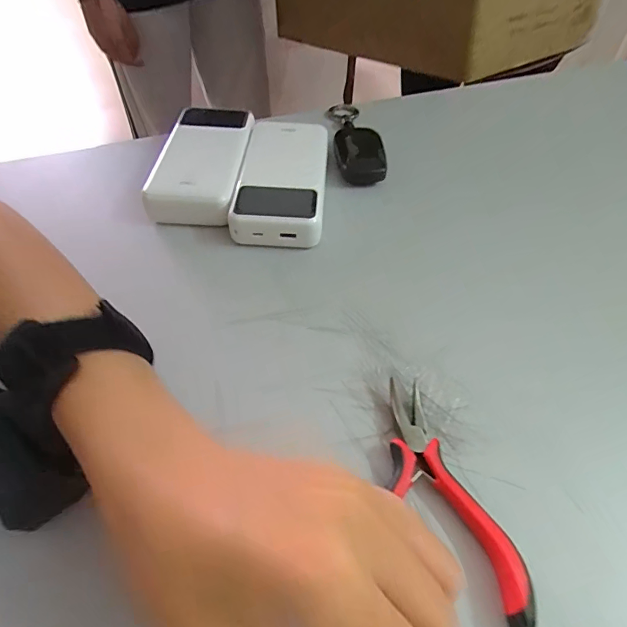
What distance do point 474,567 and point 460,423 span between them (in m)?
0.07

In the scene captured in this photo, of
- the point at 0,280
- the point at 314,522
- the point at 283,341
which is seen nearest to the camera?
the point at 314,522

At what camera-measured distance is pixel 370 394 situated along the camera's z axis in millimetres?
260

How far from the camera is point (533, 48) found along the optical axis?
0.56 metres

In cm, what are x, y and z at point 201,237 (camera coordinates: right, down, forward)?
(-8.8, -6.0, 34.5)

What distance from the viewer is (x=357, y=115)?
45.3 centimetres

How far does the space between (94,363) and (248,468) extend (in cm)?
7.9

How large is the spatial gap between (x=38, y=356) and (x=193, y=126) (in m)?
0.27

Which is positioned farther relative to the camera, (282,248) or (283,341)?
(282,248)

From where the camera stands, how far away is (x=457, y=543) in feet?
0.69

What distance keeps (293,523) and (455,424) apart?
0.457 ft

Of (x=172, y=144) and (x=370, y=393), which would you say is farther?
(x=172, y=144)

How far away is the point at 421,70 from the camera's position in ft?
2.10

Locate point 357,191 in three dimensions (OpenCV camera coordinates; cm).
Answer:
(4.0, -11.2, 39.7)

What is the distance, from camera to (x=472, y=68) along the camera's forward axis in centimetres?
53.4

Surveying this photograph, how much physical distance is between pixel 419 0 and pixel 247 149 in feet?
1.24

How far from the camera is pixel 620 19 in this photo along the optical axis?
151.6cm

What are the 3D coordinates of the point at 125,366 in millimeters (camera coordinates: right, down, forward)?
(-81, 23, 192)

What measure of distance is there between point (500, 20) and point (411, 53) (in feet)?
0.43

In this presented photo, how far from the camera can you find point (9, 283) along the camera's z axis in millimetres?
230

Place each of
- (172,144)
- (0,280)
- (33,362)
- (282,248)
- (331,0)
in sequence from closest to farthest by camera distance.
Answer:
(33,362)
(0,280)
(282,248)
(172,144)
(331,0)

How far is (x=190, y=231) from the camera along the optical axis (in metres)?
0.35

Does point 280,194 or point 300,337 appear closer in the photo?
point 300,337
